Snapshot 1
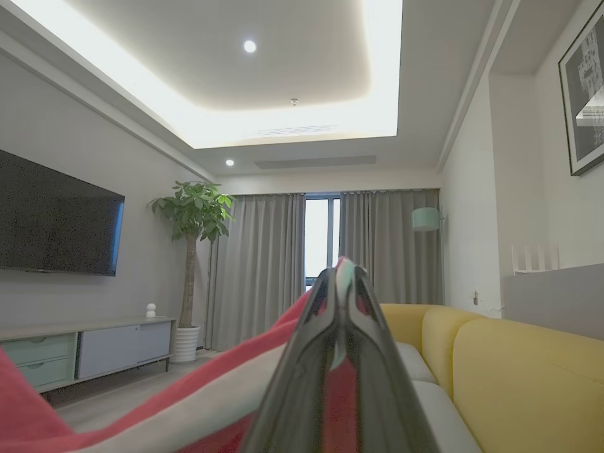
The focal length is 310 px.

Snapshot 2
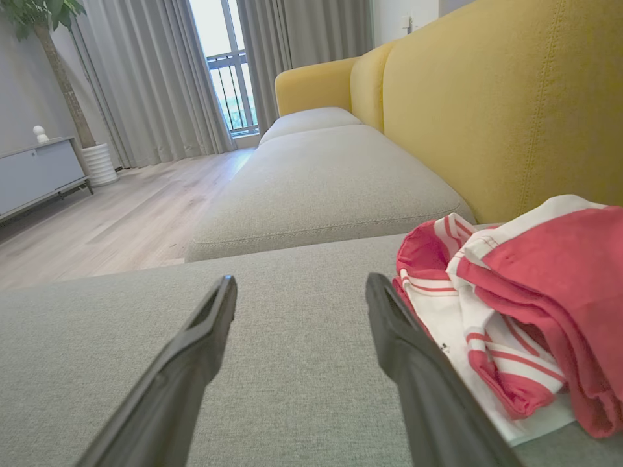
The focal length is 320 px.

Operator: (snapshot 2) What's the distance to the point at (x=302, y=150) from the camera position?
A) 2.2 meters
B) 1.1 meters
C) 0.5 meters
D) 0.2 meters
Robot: B
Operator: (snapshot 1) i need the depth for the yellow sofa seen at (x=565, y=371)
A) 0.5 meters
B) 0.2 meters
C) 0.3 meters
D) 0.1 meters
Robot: A
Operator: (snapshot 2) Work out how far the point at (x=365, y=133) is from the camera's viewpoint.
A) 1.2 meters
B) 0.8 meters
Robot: A
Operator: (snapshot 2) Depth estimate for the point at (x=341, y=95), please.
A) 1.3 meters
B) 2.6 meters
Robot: B
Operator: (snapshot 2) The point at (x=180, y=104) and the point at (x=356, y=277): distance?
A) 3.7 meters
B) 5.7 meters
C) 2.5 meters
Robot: A
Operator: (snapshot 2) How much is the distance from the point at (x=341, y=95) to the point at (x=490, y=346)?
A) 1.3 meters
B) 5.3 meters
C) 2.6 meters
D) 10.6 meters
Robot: C
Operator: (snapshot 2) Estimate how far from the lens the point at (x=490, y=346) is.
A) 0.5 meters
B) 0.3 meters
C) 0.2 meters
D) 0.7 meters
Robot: C
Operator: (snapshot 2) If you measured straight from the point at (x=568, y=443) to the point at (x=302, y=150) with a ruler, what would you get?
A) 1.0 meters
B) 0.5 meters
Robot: A
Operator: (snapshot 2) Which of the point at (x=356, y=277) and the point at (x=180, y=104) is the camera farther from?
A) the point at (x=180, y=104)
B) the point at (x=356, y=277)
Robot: A
